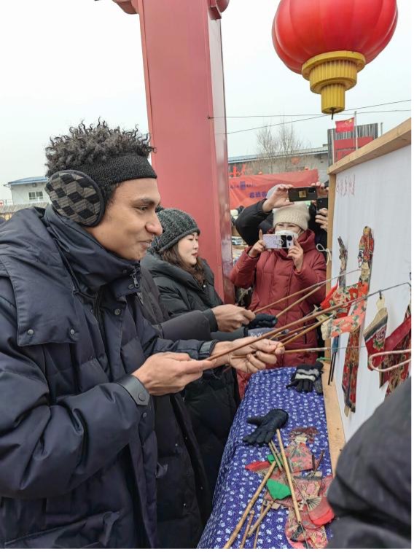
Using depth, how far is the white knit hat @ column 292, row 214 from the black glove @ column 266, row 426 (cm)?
About 122.7 centimetres, straight-line.

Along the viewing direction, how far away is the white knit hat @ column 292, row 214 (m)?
The depth is 2.477 metres.

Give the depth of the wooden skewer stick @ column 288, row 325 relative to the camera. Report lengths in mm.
The depth is 1178 millimetres.

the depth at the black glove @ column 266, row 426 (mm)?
It's roughly 1568 millimetres from the lens.

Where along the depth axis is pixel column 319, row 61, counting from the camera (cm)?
Roughly 219.8 centimetres.

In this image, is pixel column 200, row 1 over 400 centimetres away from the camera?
No.

